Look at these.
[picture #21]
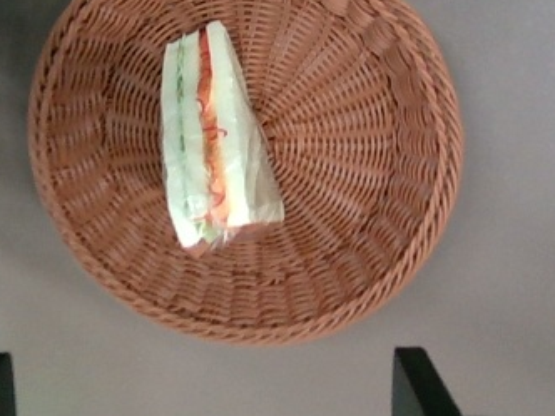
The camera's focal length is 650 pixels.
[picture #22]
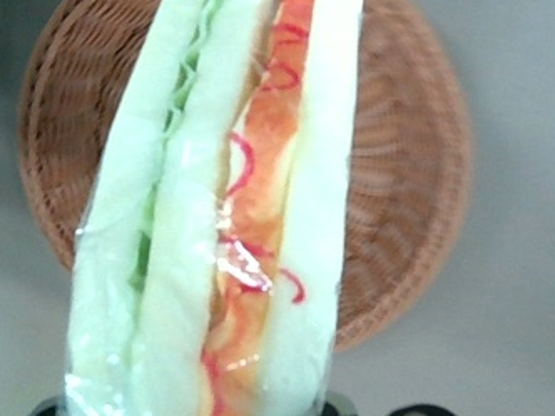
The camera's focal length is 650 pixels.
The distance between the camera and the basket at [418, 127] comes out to 41 cm.
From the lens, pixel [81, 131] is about 46 cm away.
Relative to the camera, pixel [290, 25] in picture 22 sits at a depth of 15 cm.
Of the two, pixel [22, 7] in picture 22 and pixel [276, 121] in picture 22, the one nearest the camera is pixel [276, 121] in picture 22.
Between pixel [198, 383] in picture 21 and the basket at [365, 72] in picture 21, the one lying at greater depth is pixel [198, 383] in picture 21.
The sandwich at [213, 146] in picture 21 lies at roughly 39 cm from the camera.
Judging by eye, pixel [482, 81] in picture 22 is 43 cm from the camera.
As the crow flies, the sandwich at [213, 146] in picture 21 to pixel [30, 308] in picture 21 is 27 cm.
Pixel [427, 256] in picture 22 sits 42 cm from the camera.
